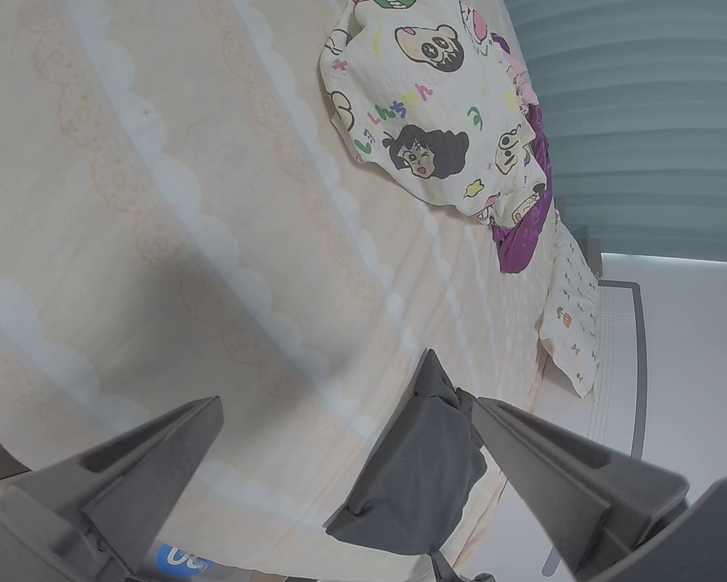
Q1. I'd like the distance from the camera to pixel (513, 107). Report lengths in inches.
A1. About 7.0 inches.

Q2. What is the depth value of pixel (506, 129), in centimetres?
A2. About 18.6 centimetres.

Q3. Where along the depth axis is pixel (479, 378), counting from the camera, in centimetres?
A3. About 38.8 centimetres.

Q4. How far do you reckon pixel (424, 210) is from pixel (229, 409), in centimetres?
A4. About 20.0 centimetres.

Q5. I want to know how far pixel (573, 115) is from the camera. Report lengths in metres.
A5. About 1.005 metres.

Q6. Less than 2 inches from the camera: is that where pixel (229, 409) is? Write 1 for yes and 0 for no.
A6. 0

